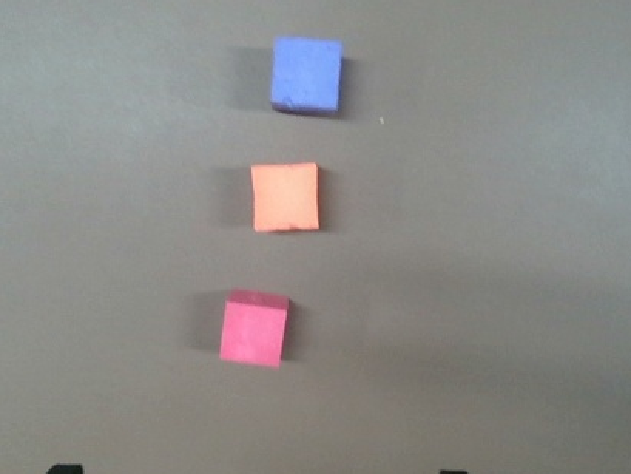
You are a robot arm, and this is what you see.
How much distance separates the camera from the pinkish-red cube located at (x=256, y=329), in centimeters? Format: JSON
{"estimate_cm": 58.0}
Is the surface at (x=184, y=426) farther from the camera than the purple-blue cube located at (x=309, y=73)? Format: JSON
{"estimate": true}
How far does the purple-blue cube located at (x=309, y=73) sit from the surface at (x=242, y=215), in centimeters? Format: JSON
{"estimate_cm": 15.9}
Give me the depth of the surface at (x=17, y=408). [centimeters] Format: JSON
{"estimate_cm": 63.6}
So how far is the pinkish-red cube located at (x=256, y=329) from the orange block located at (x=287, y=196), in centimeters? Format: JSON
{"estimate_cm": 13.3}
